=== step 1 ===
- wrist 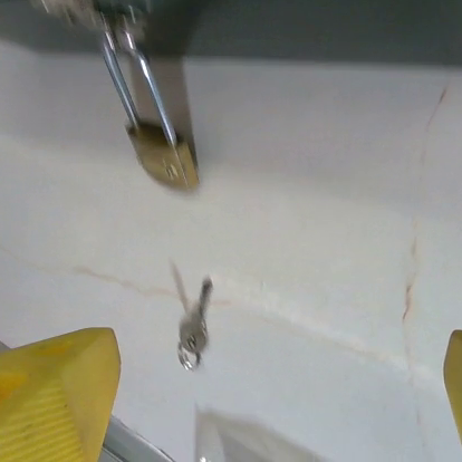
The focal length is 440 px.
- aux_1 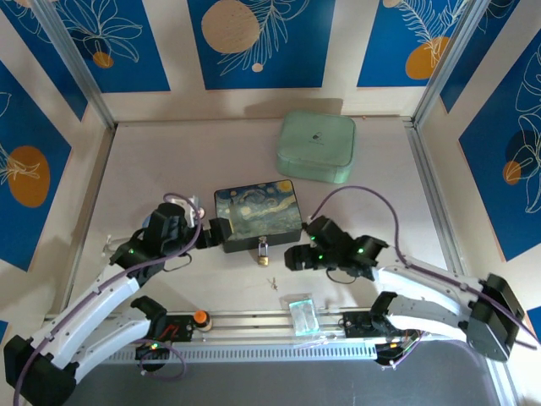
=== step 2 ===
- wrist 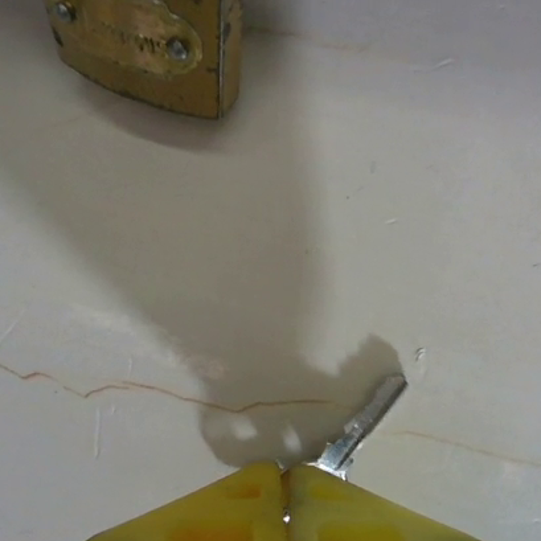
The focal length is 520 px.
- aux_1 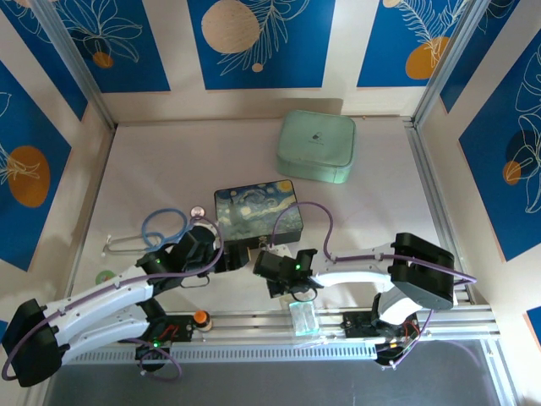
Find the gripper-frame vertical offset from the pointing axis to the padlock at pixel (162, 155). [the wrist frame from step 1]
Up 0.004m.
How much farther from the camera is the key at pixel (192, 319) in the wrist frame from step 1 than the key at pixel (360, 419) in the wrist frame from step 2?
0.108m.
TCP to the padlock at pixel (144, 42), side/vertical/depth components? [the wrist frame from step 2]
Left 0.021m, up 0.073m, forward 0.012m.
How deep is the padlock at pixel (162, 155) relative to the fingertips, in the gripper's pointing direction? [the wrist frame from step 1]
Around 0.101m.
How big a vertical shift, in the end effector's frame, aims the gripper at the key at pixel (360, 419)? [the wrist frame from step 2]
Up 0.011m.
